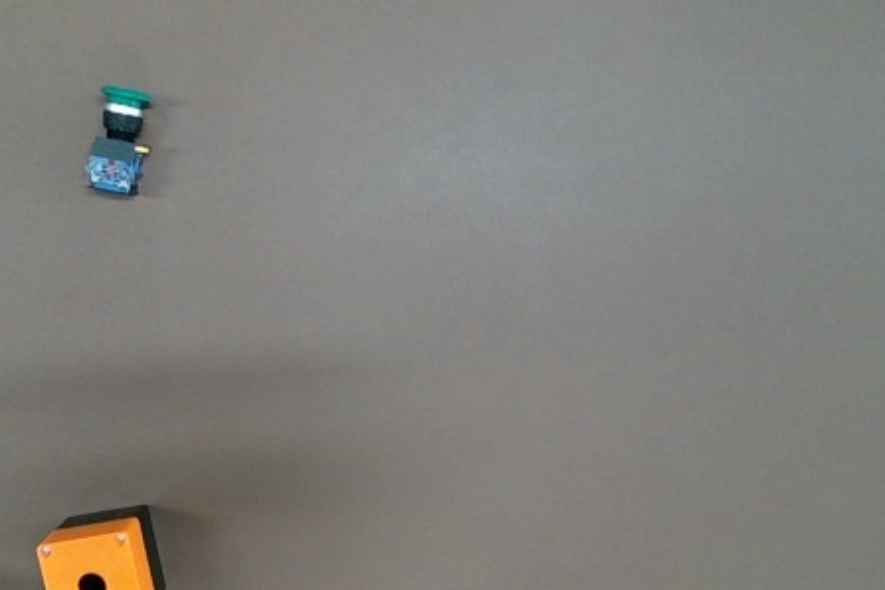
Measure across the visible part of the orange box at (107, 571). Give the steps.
Actual size: about 8.8 cm
Edge pixels: (45, 584), (159, 561)
Size in pixels = sqrt((159 - 45)^2 + (584 - 561)^2) = 116 px
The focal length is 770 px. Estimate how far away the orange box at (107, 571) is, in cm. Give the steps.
Depth = focal length * actual size / size in pixels = 770 * 8.8 / 116 = 58.4 cm
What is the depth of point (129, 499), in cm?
64.1
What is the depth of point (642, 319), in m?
0.616
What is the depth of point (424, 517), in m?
0.640
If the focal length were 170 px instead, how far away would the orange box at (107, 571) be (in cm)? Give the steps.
Depth = focal length * actual size / size in pixels = 170 * 8.8 / 116 = 12.9 cm
